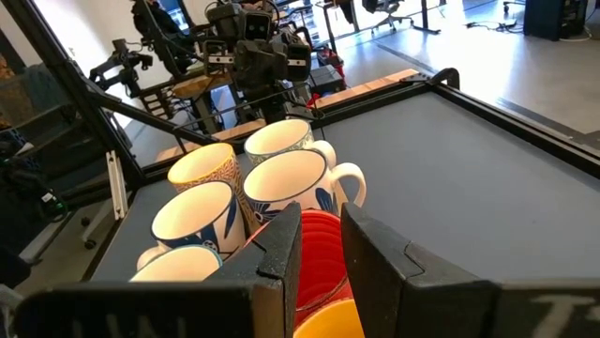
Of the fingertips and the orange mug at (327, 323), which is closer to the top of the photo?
the fingertips
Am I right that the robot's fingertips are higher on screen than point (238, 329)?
yes
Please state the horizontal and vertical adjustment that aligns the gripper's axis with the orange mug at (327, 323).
5 millimeters to the right, 89 millimeters down
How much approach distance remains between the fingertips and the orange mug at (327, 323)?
37 millimeters
